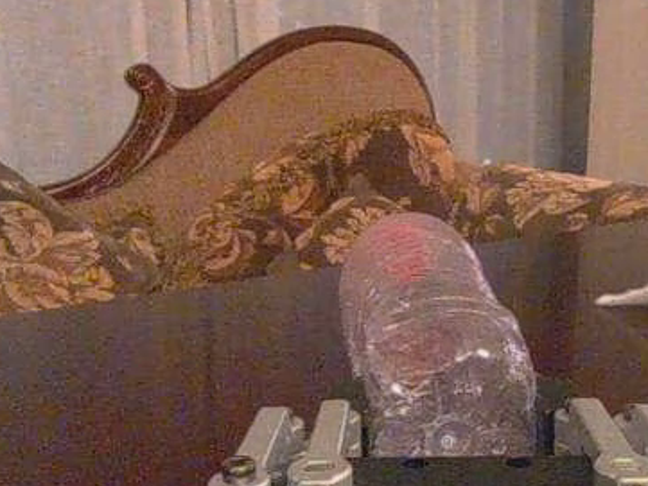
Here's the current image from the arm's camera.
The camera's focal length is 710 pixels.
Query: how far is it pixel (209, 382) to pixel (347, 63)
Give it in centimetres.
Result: approx. 163.6 centimetres
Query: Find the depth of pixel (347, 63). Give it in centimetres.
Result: approx. 187.0 centimetres
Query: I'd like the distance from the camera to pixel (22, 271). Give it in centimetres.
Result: approx. 126.9 centimetres
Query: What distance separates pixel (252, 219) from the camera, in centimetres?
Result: approx. 155.6 centimetres
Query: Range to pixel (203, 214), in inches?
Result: approx. 61.7 inches
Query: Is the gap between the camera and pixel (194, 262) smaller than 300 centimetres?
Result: yep
